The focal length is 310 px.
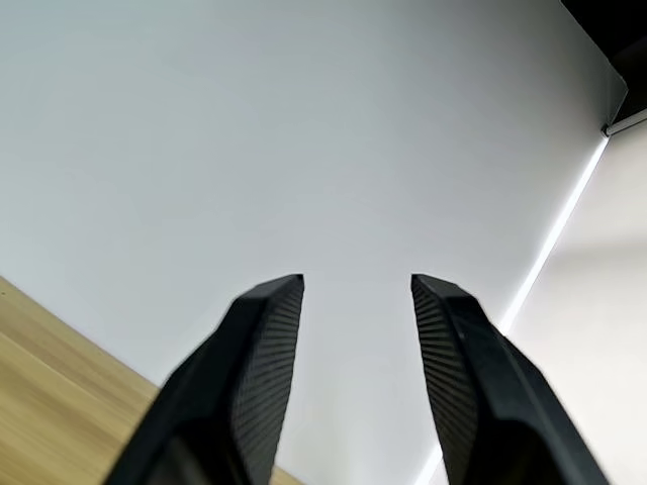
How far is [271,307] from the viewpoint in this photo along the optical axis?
71 mm

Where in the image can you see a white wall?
(302, 121)

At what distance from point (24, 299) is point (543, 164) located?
3.786 feet

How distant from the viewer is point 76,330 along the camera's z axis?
18.93 inches

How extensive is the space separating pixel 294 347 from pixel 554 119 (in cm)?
107.3

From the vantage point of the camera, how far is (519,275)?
0.813 m

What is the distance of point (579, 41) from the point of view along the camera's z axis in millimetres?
871

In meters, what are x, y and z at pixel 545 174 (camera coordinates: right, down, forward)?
(0.588, -0.235, 0.841)

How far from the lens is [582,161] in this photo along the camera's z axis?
0.875 meters

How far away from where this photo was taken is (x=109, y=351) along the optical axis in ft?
1.633

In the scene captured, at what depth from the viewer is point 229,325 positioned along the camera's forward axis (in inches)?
2.57

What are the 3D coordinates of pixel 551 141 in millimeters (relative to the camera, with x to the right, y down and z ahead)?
(610, -326, 847)

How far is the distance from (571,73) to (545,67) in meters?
0.093

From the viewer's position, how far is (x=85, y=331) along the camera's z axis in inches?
19.13

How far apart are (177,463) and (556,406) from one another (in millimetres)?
66
